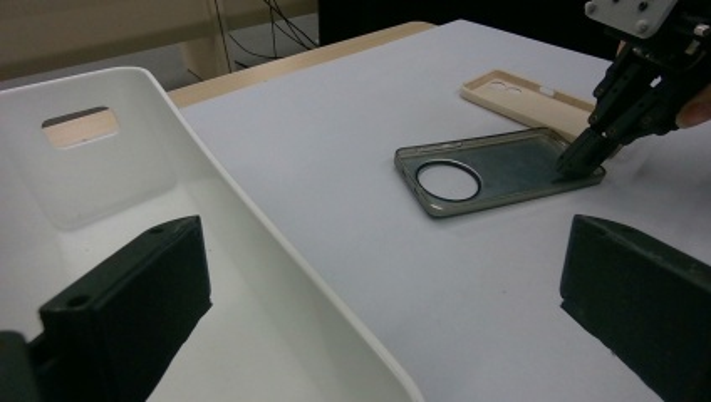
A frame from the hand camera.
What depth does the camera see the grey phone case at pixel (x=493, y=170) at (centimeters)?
31.7 centimeters
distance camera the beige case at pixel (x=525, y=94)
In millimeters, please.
417 millimeters
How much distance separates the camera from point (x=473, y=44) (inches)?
21.3 inches
